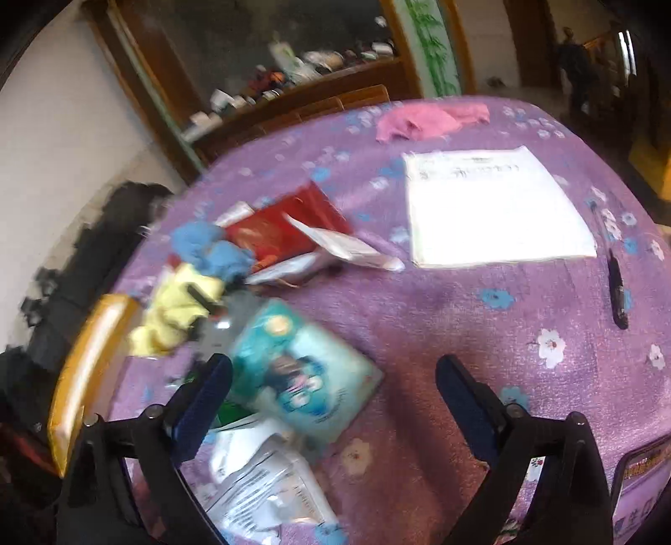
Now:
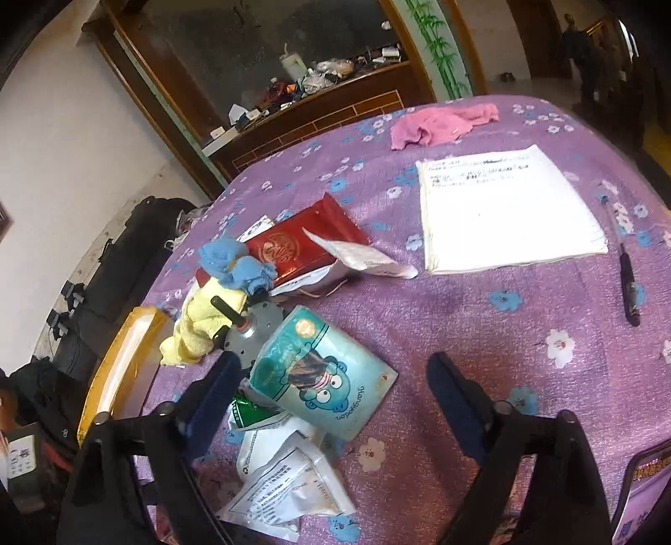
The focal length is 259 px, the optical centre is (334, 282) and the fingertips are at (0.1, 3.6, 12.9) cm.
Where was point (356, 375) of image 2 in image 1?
[338, 374]
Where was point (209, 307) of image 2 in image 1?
[183, 295]
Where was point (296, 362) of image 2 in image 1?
[272, 361]
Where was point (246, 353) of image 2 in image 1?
[222, 346]
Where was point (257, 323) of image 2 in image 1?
[233, 314]
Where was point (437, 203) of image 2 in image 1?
[424, 197]
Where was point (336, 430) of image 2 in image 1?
[317, 432]
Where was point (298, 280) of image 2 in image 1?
[277, 267]
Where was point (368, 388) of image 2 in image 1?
[351, 389]
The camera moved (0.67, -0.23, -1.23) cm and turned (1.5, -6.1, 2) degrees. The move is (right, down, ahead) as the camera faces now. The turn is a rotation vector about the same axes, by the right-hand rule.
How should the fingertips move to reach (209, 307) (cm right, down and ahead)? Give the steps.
In image 1: (183, 295)
Lens distortion: too large to triangulate
Depth ~ 20.2 cm
Right of the camera ~ -10.7 cm
Down from the camera ~ 2.2 cm
Offset = (right, down, depth) - fingertips = (-10.7, 2.2, 20.2) - (0.1, 3.6, 12.9) = (-10.8, -1.4, 7.3) cm
Between the fingers? no
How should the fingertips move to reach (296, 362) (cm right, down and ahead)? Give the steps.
In image 1: (272, 361)
Lens distortion: too large to triangulate
Depth ~ 13.8 cm
Right of the camera ~ -2.1 cm
Down from the camera ~ 4.5 cm
Offset = (right, down, depth) - fingertips = (-2.1, 4.5, 13.8) - (0.1, 3.6, 12.9) = (-2.2, 0.9, 0.9) cm
Between the fingers? maybe
